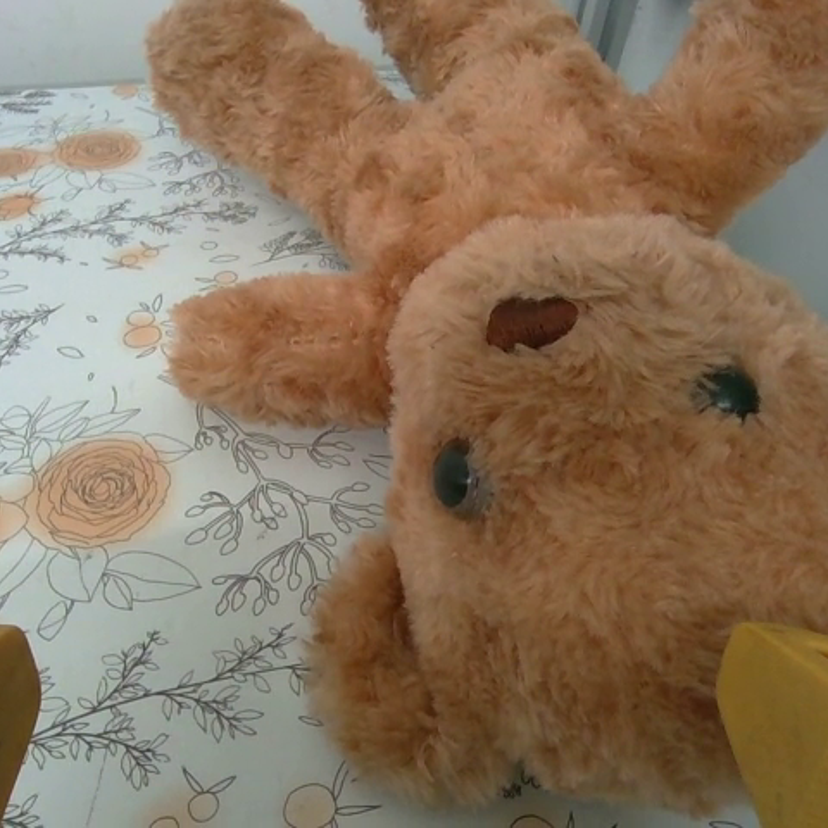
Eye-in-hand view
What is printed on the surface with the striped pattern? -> It's not striped; it has flowers and leaves.
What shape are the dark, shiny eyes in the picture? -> Round
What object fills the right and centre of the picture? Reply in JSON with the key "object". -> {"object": "teddy bear"}
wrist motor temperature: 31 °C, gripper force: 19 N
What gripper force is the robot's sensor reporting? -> The gripper force is 19 N.
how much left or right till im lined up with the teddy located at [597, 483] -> It's 3.5 centimetres right.
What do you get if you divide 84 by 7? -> Dividing 84 by 7 gives 12.
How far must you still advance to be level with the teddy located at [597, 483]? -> Estimated 2.4 centimetres.
